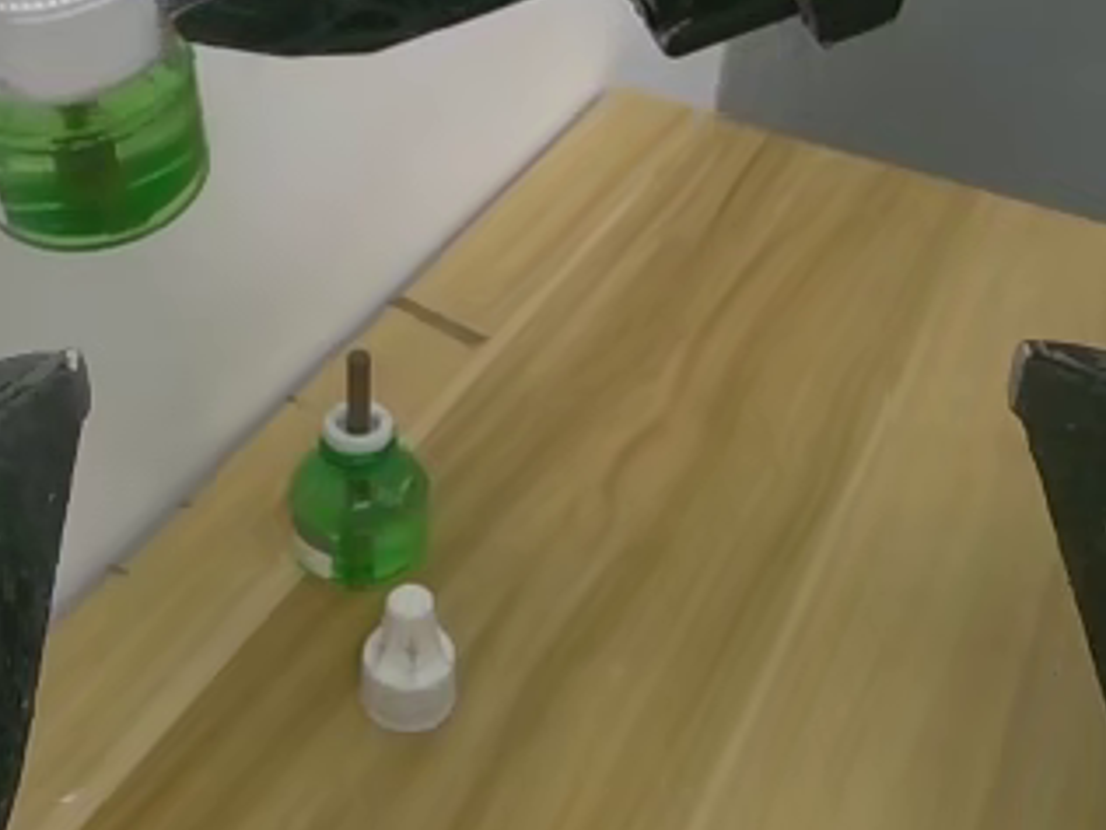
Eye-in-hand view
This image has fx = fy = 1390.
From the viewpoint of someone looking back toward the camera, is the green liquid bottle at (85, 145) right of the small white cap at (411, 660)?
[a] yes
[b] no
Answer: [a]
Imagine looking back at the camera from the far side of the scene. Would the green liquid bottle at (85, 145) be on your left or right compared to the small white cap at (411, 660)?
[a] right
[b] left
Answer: [a]
